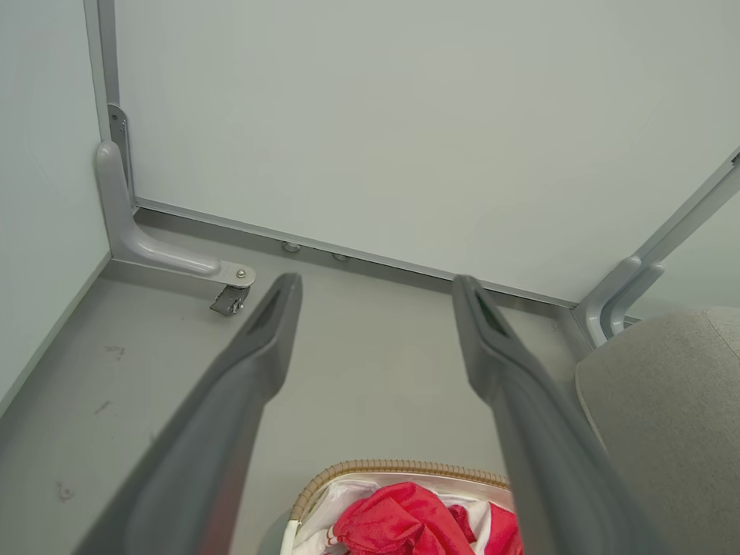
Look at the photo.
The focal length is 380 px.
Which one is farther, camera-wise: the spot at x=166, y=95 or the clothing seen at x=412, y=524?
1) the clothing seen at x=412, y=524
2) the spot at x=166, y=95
2)
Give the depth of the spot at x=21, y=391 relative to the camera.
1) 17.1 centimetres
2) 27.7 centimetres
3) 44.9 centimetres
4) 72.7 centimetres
3)
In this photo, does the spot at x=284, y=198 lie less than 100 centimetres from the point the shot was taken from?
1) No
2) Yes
2)
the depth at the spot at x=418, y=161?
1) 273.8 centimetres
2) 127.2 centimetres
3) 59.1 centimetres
3)
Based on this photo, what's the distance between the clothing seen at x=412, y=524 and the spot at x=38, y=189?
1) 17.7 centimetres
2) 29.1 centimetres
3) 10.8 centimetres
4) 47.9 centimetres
4)
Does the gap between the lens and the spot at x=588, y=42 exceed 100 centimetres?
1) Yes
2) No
2)
